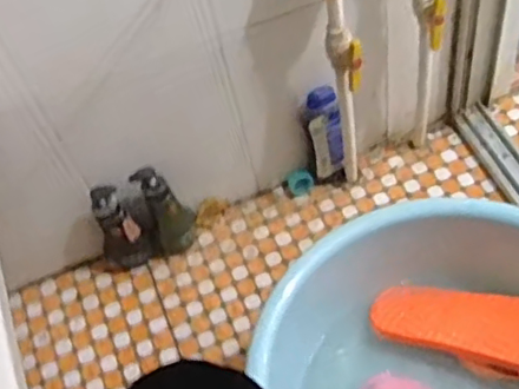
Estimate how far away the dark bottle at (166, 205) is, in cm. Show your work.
Edge pixels: (150, 166), (184, 252)
True span: about 14.8 cm
Apparent span = sqrt((184 - 150)^2 + (252 - 166)^2) = 92 px
Focal length: about 700 px
Distance = focal length * true span / apparent span = 700 * 14.8 / 92 = 112.6 cm
